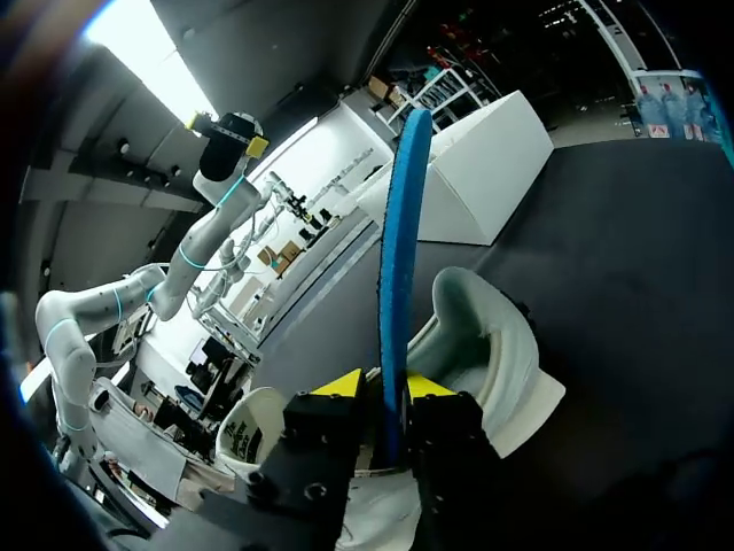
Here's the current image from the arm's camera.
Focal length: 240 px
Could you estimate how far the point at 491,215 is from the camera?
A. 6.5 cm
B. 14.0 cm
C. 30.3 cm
C
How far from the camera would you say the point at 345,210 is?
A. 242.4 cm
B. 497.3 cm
A
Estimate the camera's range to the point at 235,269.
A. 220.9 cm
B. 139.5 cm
B
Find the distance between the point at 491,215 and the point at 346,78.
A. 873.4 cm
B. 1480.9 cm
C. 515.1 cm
C
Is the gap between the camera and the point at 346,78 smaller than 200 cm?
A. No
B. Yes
A
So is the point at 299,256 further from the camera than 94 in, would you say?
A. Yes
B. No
A
